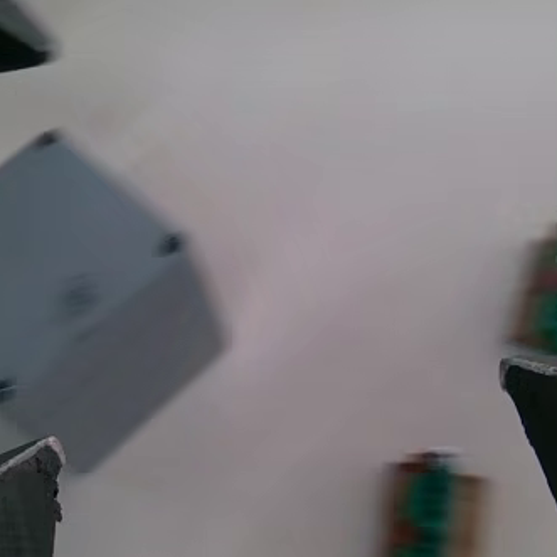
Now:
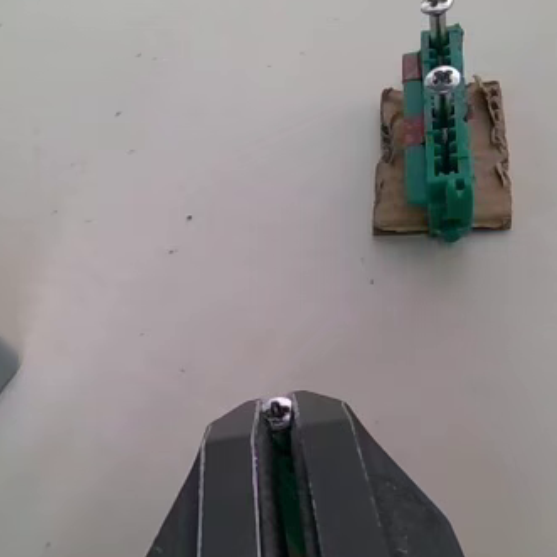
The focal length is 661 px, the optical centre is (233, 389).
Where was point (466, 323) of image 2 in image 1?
hidden
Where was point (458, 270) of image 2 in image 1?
hidden
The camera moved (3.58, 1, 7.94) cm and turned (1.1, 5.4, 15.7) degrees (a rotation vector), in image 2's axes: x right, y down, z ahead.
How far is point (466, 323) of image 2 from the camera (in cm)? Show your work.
Same point in image 1: hidden, so can't triangulate
Depth ≈ 11.9 cm
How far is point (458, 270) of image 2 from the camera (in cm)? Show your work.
Same point in image 1: hidden, so can't triangulate
Depth ≈ 12.4 cm
